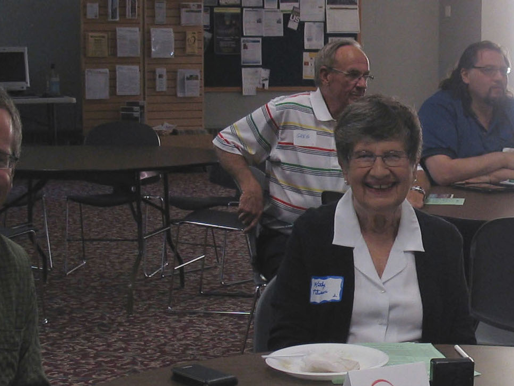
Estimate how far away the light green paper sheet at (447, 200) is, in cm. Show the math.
Opposite edges: (426, 199), (464, 200)
Real span ≈ 14.6 cm
Span in pixels = √((464 - 426)² + (200 - 199)²) = 38 px
Focal length ≈ 870 px
Depth = focal length · real span / span in pixels = 870 · 14.6 / 38 = 334.3 cm
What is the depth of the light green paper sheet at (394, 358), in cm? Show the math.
Opposite edges: (332, 380), (429, 375)
Real span ≈ 19.2 cm
Span in pixels = √((429 - 332)² + (380 - 375)²) = 97 px
Depth = focal length · real span / span in pixels = 870 · 19.2 / 97 = 172.2 cm
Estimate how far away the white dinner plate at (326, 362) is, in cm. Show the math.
Opposite edges: (264, 360), (388, 360)
Real span ≈ 23.6 cm
Span in pixels = 388 - 264 = 124 px
Depth = focal length · real span / span in pixels = 870 · 23.6 / 124 = 165.6 cm
